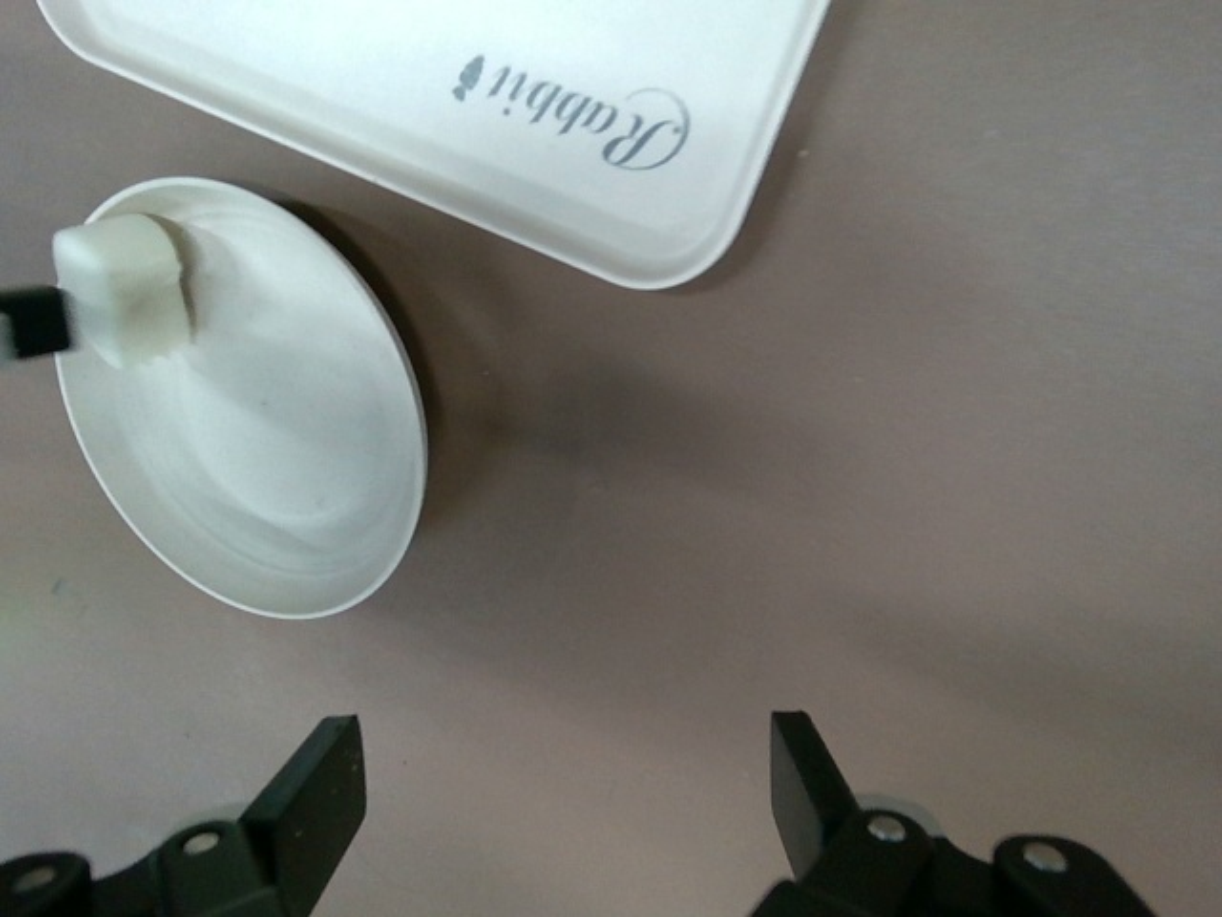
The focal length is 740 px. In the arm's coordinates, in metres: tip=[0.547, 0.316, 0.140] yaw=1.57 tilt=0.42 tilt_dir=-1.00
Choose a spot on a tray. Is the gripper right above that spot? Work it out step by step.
Tray: pixel (478, 115)
Spot straight below the gripper: (709, 501)
Offset right in the image ≈ -0.087 m
Offset up in the image ≈ 0.141 m
Image right, in the arm's axes = (cos(yaw), sin(yaw)) = (cos(1.57), sin(1.57)) = (0.001, 1.000)
Image up, in the arm's axes = (-sin(yaw), cos(yaw)) = (-1.000, 0.001)
Move = offset right * image right + offset up * image up = -0.087 * (0.001, 1.000) + 0.141 * (-1.000, 0.001) = (-0.141, -0.087) m
Target = tip + move = (0.547, 0.316) + (-0.141, -0.087) = (0.406, 0.229) m
Length of the move = sqrt((-0.141)^2 + (-0.087)^2) = 0.166 m
Lined up (within 0.02 m)? 0.166 >= 0.02, so no
